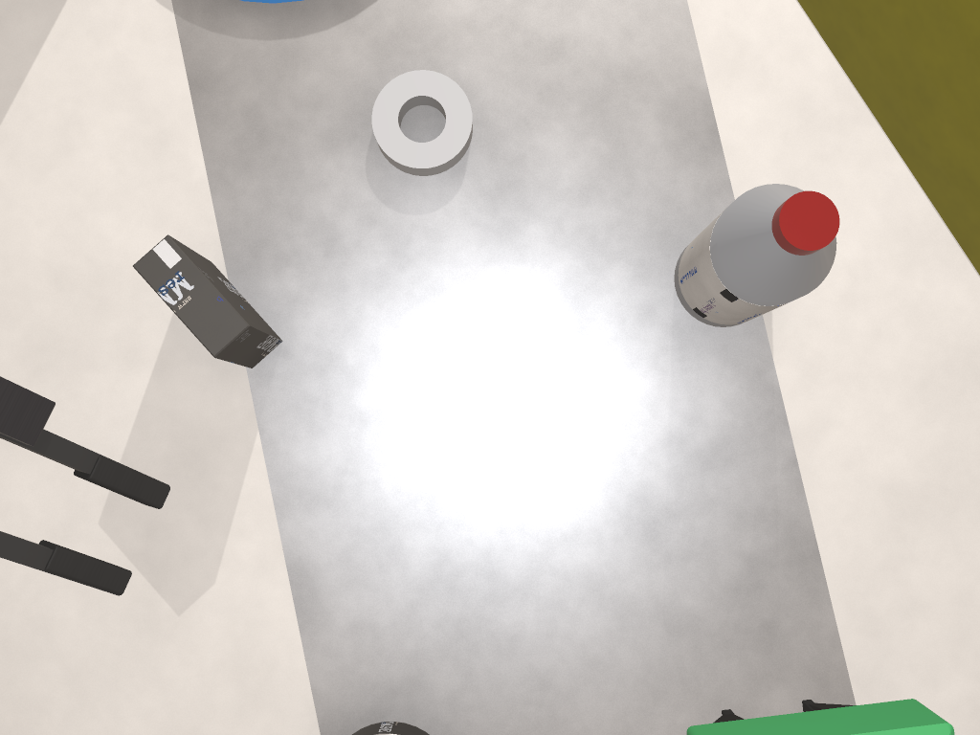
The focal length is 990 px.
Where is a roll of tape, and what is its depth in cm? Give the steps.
Location: (411, 97)
Opposite edges: (422, 70), (422, 175)
Size in the image = 175 − 70 = 105 px
True size ≈ 7.0 cm
Distance from the camera = focal length × true size / size in the image = 990 × 7.0 / 105 = 66.0 cm
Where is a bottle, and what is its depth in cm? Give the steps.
Location: (758, 255)
Opposite edges: (734, 201), (781, 305)
Size in the image = √((781 − 734)² + (305 − 201)²) = 114 px
True size ≈ 6.2 cm
Distance from the camera = focal length × true size / size in the image = 990 × 6.2 / 114 = 53.8 cm
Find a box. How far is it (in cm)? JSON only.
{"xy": [207, 303], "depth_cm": 57.4}
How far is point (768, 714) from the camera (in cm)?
65.0
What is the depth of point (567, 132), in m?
0.677
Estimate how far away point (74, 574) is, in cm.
41.7
